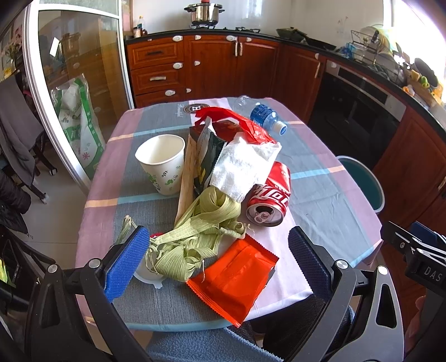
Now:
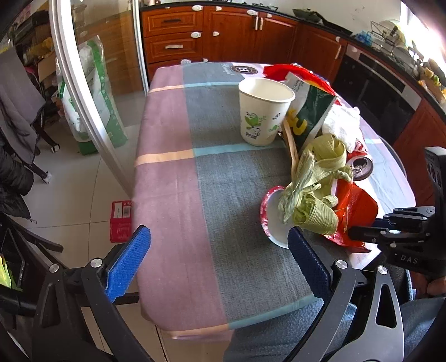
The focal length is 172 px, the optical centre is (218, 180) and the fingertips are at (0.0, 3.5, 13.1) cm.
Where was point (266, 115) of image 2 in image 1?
[156, 174]
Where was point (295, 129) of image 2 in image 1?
[199, 178]
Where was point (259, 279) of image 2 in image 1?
[136, 299]
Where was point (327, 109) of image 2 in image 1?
[219, 158]
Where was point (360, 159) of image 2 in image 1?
[263, 206]
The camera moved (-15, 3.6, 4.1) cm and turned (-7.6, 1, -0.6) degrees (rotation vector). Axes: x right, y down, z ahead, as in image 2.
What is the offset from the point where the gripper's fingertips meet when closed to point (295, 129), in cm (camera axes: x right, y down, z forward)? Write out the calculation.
Match in image 1: (199, 178)
Lens distortion: too large to triangulate
Depth ~ 23.1 cm
Right of the camera ~ 11.5 cm
Down from the camera ~ -7.7 cm
From the fingertips = (right, down, depth) - fingertips = (11.5, -7.7, 23.1) - (0.0, 3.5, 13.1) = (11.5, -11.2, 10.0) cm
Between the fingers? no
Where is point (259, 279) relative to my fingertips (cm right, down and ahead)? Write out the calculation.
Match in image 1: (136, 299)
Lens distortion: too large to triangulate
Depth ~ 14.1 cm
Right of the camera ~ 3.9 cm
Down from the camera ~ 9.4 cm
From the fingertips = (right, down, depth) - fingertips = (3.9, 9.4, 14.1) - (0.0, 3.5, 13.1) = (3.9, 5.9, 1.0) cm
Between the fingers? no
